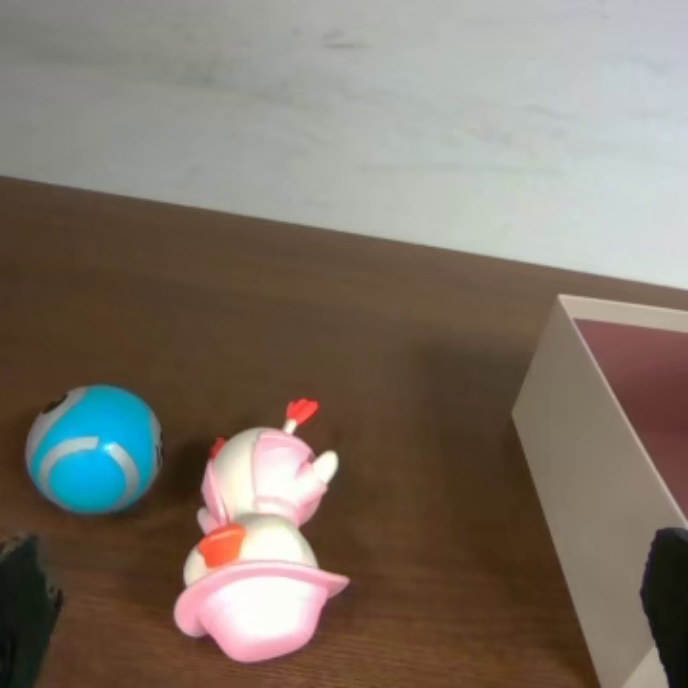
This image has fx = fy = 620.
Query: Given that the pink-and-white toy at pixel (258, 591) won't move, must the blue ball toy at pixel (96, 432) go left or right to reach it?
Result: right
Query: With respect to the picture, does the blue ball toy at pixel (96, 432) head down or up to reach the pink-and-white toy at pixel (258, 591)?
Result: down
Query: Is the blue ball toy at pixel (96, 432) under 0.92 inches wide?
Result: Nope
